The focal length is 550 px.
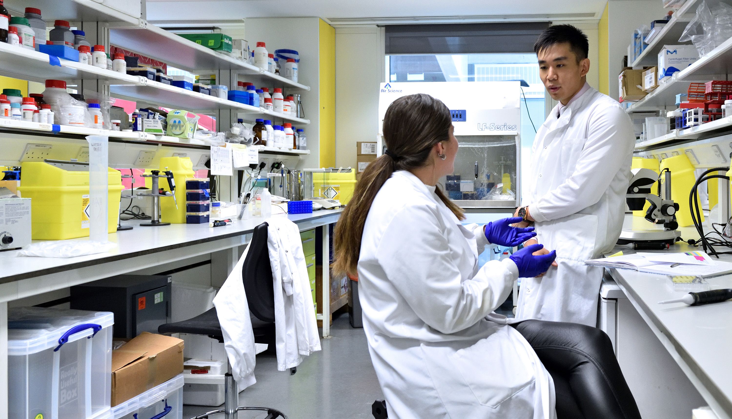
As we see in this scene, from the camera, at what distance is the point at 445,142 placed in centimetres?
141

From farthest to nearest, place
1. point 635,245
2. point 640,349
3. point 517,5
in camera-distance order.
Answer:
1. point 517,5
2. point 635,245
3. point 640,349

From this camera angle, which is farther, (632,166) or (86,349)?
(632,166)

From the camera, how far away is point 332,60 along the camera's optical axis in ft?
18.7

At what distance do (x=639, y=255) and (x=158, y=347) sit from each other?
177 centimetres

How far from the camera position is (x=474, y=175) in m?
5.09

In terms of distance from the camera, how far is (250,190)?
12.0 feet

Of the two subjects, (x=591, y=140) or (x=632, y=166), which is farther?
(x=632, y=166)

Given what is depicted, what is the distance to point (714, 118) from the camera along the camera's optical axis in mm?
2648

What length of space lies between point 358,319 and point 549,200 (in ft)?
8.12

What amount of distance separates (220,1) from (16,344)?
4.12 meters

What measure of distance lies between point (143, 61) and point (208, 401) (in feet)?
8.35

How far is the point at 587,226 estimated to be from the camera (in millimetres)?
1939

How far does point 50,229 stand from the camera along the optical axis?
2.16 metres

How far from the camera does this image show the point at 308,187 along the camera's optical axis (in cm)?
489

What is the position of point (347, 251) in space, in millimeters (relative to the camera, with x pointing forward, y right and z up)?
(1409, -48, -108)

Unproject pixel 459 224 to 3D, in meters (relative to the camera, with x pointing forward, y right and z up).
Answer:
(1.42, 0.24, -0.04)

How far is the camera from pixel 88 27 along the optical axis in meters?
2.89

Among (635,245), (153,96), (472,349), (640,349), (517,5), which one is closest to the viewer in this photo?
(472,349)

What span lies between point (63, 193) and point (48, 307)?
17.6 inches

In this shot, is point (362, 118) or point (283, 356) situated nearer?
point (283, 356)

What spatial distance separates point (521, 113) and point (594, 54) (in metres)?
0.88

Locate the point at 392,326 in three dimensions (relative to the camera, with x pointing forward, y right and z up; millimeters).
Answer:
(1236, 60, -262)
